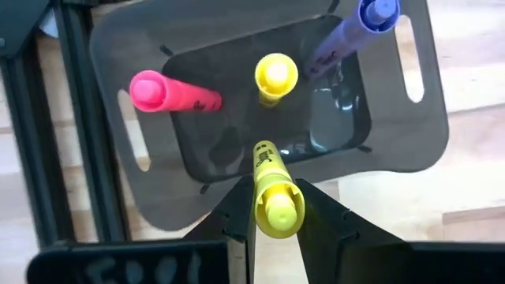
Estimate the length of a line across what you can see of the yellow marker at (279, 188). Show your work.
Actual span: about 1.5 cm
Endpoints: (254, 189), (298, 188)
Span in pixels = sqrt((298 - 254)^2 + (189 - 188)^2) = 44 px
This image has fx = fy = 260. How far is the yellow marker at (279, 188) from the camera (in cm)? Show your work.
Depth = focal length * actual span / span in pixels = 260 * 1.5 / 44 = 8.9 cm
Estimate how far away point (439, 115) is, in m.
0.152
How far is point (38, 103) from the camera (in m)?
0.223
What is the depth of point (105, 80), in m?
0.155
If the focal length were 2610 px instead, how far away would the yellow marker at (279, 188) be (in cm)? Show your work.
Depth = focal length * actual span / span in pixels = 2610 * 1.5 / 44 = 89.0 cm
